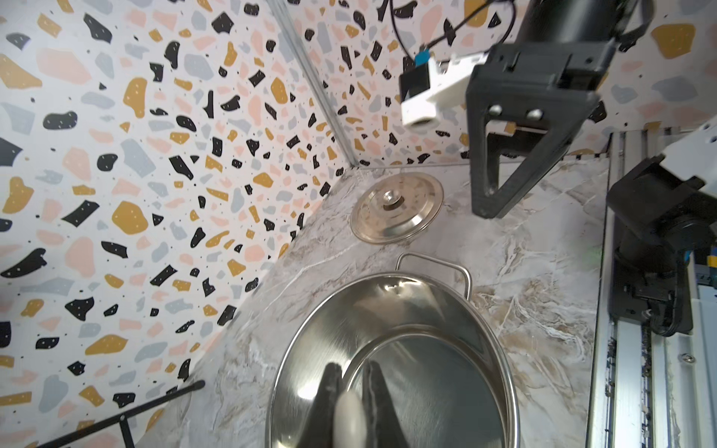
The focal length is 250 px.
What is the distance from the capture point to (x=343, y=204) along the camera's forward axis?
79.8cm

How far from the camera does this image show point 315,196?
2.880ft

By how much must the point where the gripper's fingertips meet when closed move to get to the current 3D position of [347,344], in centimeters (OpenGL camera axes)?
(-1.1, -11.3, -30.0)

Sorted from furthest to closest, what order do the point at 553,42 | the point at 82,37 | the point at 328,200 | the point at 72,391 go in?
the point at 328,200 → the point at 72,391 → the point at 82,37 → the point at 553,42

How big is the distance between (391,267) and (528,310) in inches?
10.03

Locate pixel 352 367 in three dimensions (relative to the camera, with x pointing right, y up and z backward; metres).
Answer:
(-0.003, -0.219, -0.436)

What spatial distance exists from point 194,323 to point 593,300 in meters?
0.814

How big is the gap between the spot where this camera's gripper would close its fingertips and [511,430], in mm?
183

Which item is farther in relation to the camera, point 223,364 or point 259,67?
point 259,67

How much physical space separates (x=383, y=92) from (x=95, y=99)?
2.109 feet

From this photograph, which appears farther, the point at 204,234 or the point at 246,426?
the point at 204,234

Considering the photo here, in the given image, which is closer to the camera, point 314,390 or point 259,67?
point 314,390

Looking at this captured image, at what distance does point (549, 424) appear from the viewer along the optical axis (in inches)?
12.01

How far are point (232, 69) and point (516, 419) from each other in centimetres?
81.4

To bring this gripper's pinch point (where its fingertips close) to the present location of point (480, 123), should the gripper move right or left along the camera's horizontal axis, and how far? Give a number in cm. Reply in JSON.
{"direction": "right", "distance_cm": 8.0}

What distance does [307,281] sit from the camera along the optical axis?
644 millimetres

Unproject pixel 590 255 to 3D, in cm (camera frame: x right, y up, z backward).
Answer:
(38.1, -3.4, -40.5)

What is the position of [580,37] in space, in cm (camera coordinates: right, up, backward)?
(14.0, 11.3, -15.5)

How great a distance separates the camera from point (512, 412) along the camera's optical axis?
0.654 feet

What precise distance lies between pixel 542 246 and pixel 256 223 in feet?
2.245

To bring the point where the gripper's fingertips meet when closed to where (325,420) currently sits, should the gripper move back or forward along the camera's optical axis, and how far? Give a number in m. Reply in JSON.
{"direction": "back", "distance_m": 0.028}

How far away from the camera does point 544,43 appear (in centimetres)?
14.8

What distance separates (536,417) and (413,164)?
64.5 centimetres

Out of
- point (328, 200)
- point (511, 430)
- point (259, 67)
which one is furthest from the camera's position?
point (328, 200)

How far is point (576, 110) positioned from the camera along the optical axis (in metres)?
0.132

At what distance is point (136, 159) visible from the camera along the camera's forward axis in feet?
1.713

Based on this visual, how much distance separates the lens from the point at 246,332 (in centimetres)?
62.0
